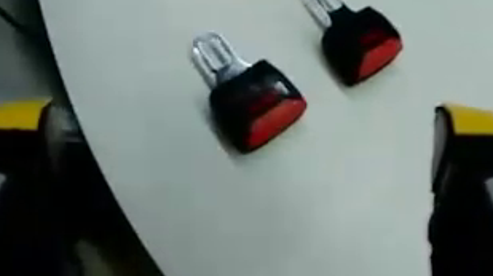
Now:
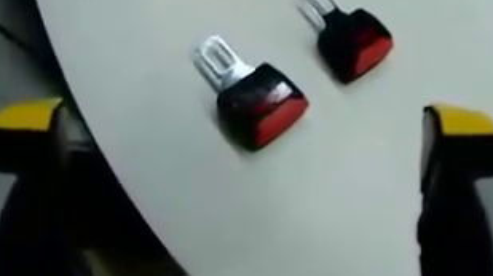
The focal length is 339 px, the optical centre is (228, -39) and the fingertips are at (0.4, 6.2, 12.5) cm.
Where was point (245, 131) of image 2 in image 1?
[238, 132]
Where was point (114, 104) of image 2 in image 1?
[105, 96]
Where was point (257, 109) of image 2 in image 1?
[251, 109]
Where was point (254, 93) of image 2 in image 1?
[249, 91]
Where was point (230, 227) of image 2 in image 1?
[217, 232]
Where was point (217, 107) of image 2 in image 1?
[210, 105]
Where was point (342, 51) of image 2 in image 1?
[347, 51]
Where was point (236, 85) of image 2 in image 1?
[231, 82]
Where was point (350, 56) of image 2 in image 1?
[355, 57]
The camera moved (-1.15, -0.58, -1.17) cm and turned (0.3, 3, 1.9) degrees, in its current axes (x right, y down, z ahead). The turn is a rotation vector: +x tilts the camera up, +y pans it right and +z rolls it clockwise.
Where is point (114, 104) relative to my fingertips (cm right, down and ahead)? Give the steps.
Same point in image 1: (105, 96)
Lens distortion: large, but it mostly cancels out here
With the camera's turn undone = (105, 96) rotated by (-0.3, -3, -1.9) degrees = (89, 105)
Disparity in x = 89 − 114 = -25 px
Pixels from centre = 89 − 228 = -139 px
Depth = (focal length × move right − pixels from centre × move ahead) ÷ disparity = (339 × (-1.15) − (-139) × (-1.17)) ÷ (-25) = (-389.85 − 162.63) ÷ (-25) = -552.48 ÷ (-25) = 22.1 cm
Right of the camera ≈ -8.3 cm
Down from the camera ≈ 10.4 cm
From the fingertips = (right, down, depth) − fingertips = (-8.3, 10.4, 22.1) − (0.4, 6.2, 12.5) = (-8.7, 4.2, 9.6) cm
If I closed now, would that point be between the fingertips? no
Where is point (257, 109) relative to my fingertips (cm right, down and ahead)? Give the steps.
Same point in image 1: (251, 109)
Lens distortion: large, but it mostly cancels out here
With the camera's turn undone = (251, 109) rotated by (-0.3, -3, -1.9) degrees = (238, 110)
Disparity in x = 238 − 257 = -19 px
Pixels from centre = 238 − 228 = 10 px
Depth = (focal length × move right − pixels from centre × move ahead) ÷ disparity = (339 × (-1.15) − 10 × (-1.17)) ÷ (-19) = (-389.85 − (-11.7)) ÷ (-19) = -378.15 ÷ (-19) = 19.9 cm
Right of the camera ≈ 1.9 cm
Down from the camera ≈ 9.3 cm
From the fingertips = (right, down, depth) − fingertips = (1.9, 9.3, 19.9) − (0.4, 6.2, 12.5) = (1.5, 3.1, 7.4) cm
If I closed now, would that point be between the fingertips? no
